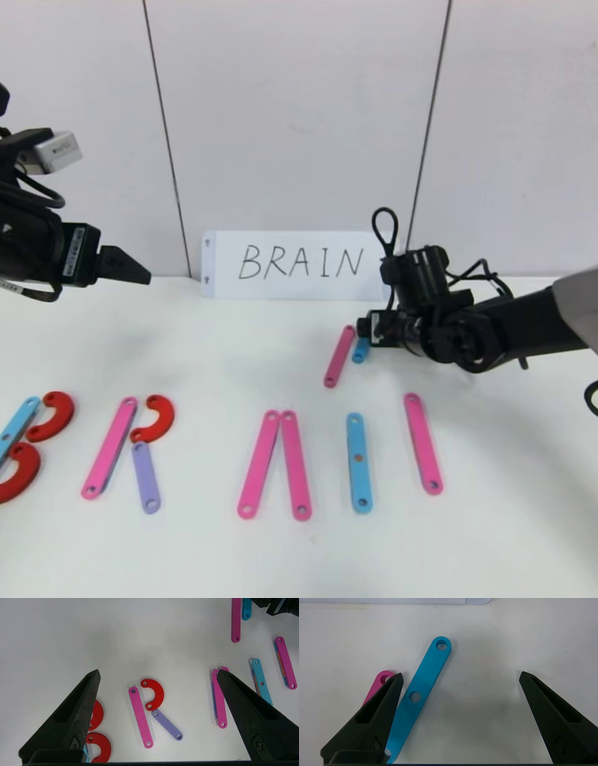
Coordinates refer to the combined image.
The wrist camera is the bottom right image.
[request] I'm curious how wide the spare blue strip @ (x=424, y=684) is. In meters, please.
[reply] Roughly 0.02 m.
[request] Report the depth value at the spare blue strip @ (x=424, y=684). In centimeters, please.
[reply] Roughly 13 cm.
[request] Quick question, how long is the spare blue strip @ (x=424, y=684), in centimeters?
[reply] Roughly 11 cm.
